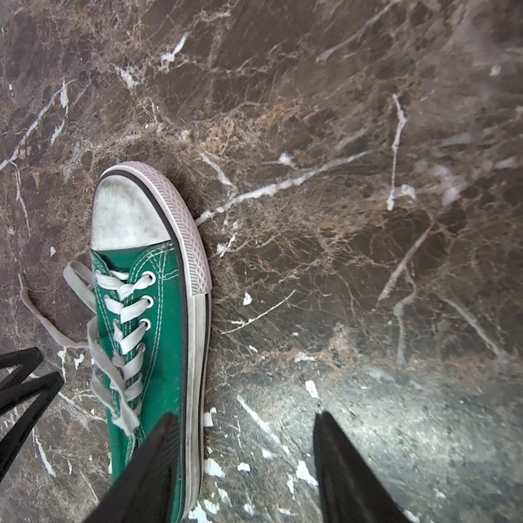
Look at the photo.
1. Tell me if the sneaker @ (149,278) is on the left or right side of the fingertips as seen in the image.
left
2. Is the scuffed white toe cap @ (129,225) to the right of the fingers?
nope
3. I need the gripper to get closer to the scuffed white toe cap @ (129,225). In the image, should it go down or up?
up
